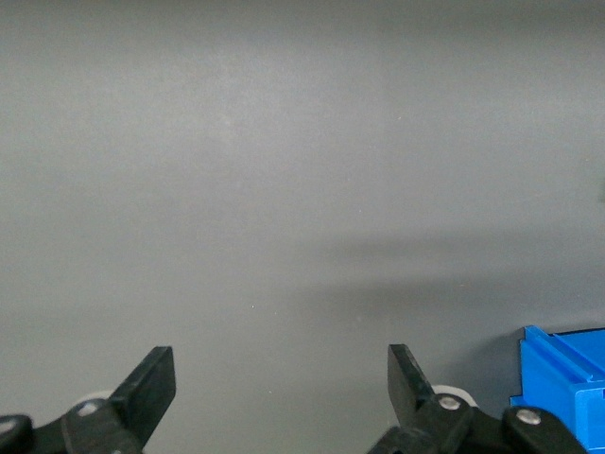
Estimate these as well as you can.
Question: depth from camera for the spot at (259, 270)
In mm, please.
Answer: 526 mm.

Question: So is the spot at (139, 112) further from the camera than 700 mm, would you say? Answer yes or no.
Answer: No.

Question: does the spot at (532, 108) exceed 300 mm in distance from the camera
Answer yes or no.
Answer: Yes.

